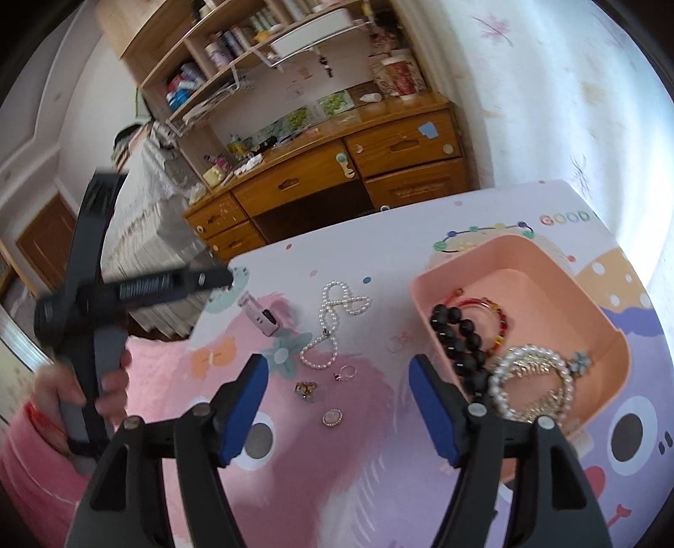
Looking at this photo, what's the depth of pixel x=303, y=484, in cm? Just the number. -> 17.7
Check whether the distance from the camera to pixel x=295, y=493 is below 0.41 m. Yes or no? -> yes
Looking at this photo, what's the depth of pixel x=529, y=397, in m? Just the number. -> 0.142
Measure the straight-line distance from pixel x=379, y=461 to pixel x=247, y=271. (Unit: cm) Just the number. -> 39.2
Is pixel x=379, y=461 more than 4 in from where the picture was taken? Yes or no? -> yes
